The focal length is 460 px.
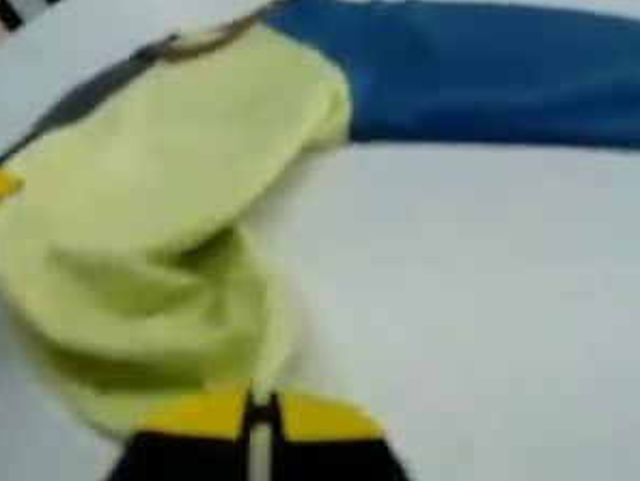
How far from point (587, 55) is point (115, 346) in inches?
10.59

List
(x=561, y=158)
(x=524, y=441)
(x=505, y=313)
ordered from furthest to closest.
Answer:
(x=561, y=158) > (x=505, y=313) > (x=524, y=441)

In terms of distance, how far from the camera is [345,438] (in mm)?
89

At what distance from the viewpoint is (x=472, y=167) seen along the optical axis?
19.4 cm

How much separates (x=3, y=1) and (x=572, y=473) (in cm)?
382.6

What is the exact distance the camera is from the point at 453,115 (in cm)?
21.1

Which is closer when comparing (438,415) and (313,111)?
(438,415)

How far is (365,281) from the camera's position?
18.2 cm

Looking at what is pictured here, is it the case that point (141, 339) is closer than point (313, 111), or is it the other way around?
point (141, 339)

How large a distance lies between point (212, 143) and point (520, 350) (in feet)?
0.677

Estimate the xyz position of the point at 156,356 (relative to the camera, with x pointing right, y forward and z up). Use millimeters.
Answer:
(-60, 159, -46)

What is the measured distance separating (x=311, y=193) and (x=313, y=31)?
6.28 inches

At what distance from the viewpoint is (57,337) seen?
0.171 metres

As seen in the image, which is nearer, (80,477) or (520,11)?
(80,477)

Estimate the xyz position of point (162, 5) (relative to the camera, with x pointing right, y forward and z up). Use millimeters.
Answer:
(-216, 545, 329)

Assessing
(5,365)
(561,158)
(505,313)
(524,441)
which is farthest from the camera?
(5,365)

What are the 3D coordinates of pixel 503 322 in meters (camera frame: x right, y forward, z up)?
(0.065, 0.150, -0.030)

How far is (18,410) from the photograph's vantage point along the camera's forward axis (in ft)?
0.653

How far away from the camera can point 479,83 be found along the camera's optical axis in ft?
0.719

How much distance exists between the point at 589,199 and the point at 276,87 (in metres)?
0.202

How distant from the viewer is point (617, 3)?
215mm

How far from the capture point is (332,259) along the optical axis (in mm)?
194

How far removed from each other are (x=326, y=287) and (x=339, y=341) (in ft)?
0.085
